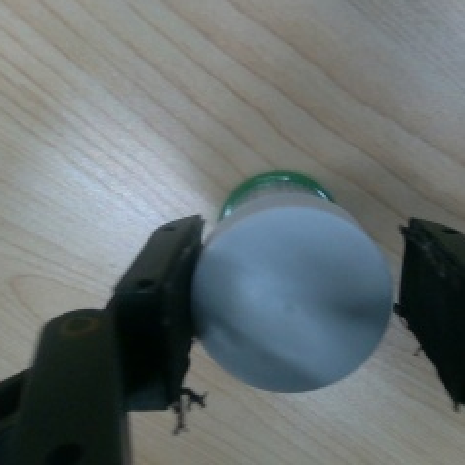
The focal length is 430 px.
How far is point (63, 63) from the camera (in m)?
0.12
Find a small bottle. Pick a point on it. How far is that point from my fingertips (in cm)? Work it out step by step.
Where the fingertips would meet: pixel (294, 255), depth ≈ 11.2 cm
Small bottle: pixel (292, 278), depth ≈ 6.9 cm
Ahead = object depth − fingertip depth = 6.9 − 11.2 = -4.3 cm
Right of the fingertips ≈ -0.4 cm
Down from the fingertips ≈ 0.1 cm
Distance = √(ahead² + right² + down²) = √((-4.3)² + (-0.4)² + 0.1²) = 4.3 cm
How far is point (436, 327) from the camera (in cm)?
8.4
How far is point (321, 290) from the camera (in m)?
0.07
